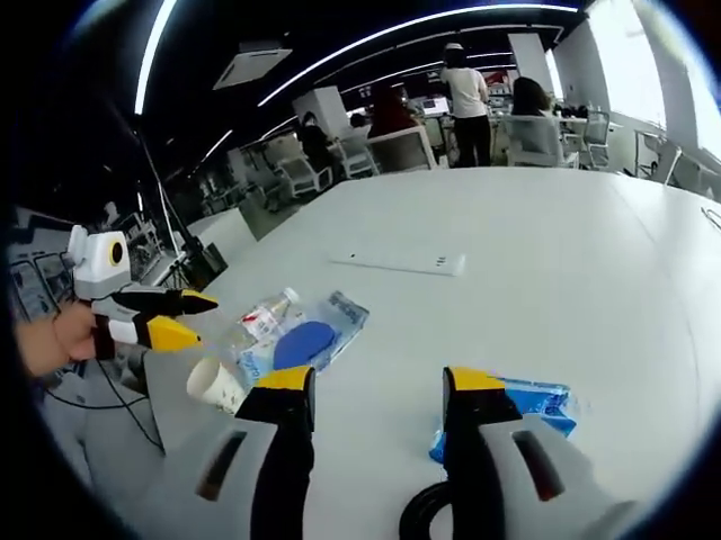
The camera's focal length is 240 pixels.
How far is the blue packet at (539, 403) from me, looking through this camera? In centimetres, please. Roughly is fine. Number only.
16
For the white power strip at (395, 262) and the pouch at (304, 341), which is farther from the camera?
white power strip
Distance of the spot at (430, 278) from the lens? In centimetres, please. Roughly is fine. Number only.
39
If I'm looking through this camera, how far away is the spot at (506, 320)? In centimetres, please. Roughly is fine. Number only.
27
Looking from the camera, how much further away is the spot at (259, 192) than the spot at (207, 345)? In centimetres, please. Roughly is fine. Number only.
424
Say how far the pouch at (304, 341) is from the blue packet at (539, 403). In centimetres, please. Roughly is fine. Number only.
33
